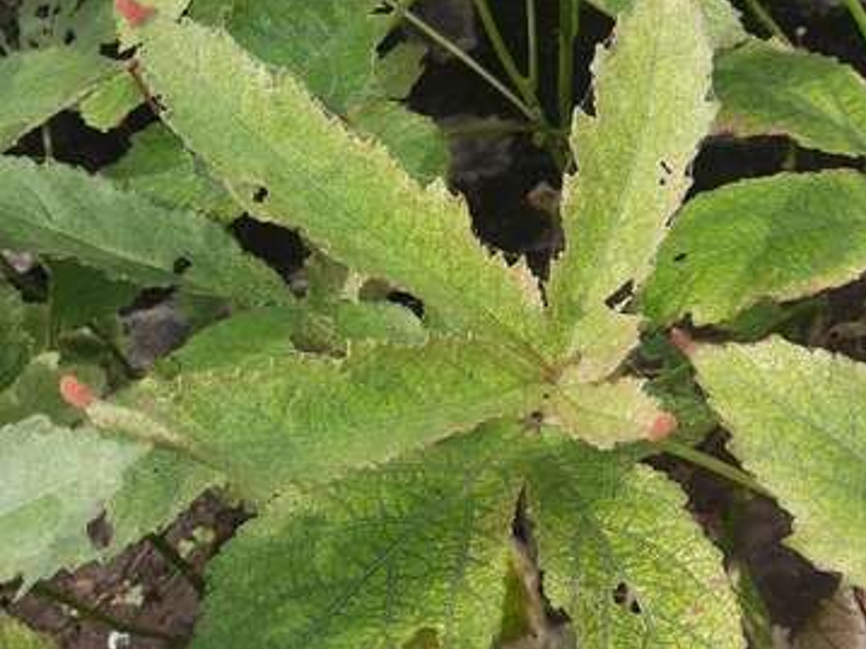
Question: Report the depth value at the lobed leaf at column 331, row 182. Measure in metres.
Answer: I'd estimate 0.582 metres.

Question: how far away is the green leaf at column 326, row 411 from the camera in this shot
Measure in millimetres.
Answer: It's about 565 millimetres away.

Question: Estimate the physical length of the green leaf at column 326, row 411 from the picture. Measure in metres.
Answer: Somewhere around 0.110 metres.

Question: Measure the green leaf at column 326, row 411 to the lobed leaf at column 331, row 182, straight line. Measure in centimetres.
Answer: roughly 5.9 centimetres

